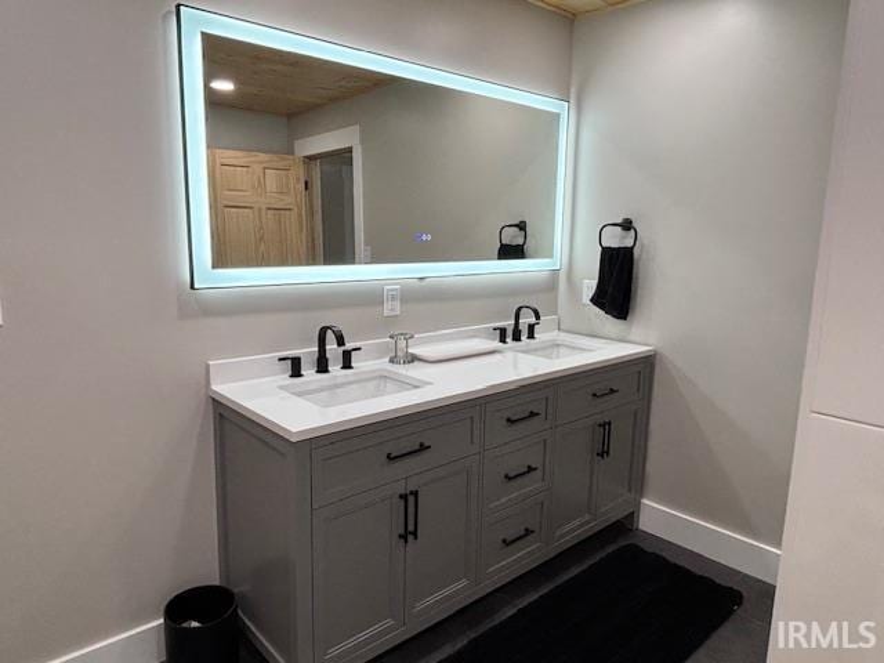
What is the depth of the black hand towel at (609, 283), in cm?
270.1
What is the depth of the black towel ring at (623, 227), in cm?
270.5
